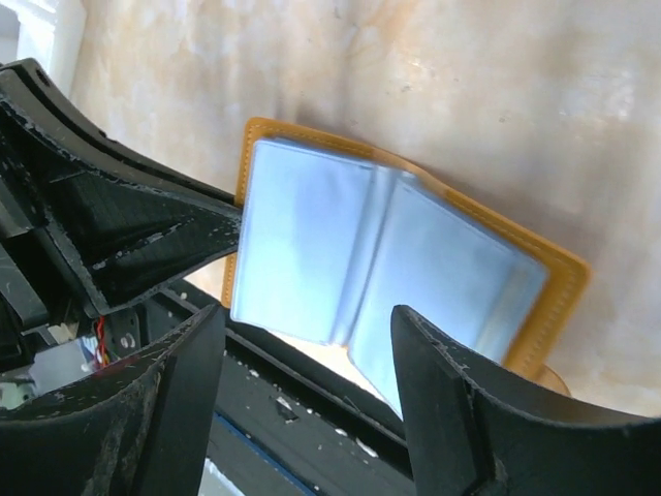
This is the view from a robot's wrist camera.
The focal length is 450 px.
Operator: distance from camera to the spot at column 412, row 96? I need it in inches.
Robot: Estimated at 7.0 in.
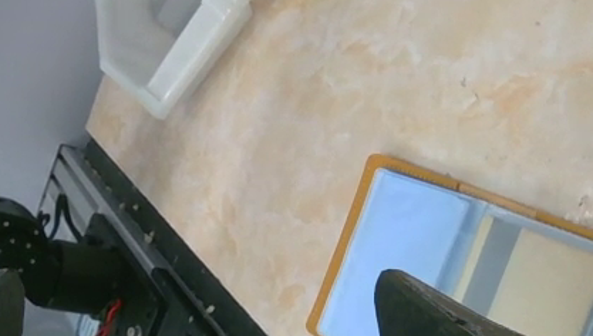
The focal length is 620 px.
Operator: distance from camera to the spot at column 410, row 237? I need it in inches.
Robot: Estimated at 11.7 in.
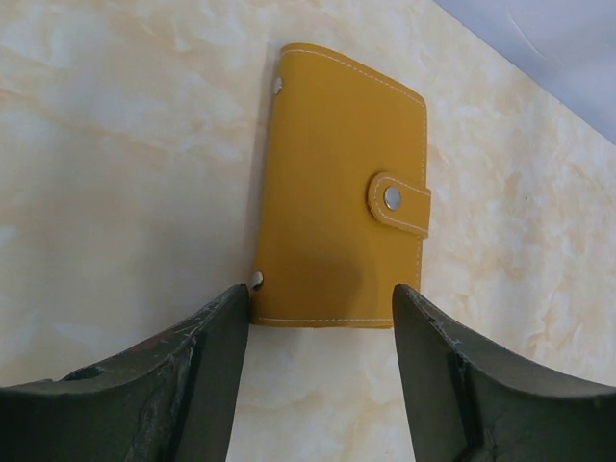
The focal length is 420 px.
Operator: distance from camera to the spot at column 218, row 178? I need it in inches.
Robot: Estimated at 5.9 in.
